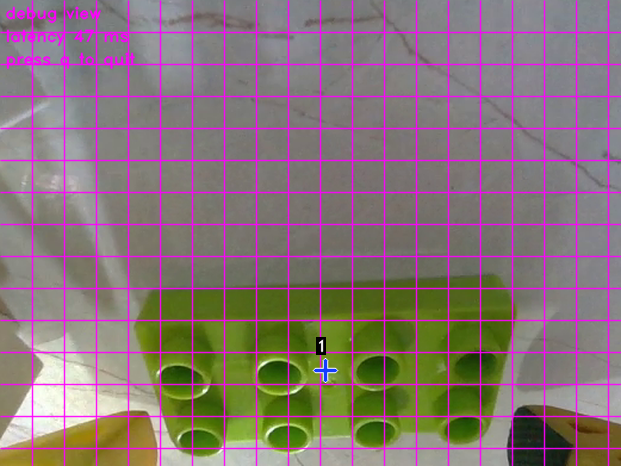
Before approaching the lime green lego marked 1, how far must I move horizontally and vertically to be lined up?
1 mm left, 18 mm up

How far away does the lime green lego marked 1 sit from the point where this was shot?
83 mm

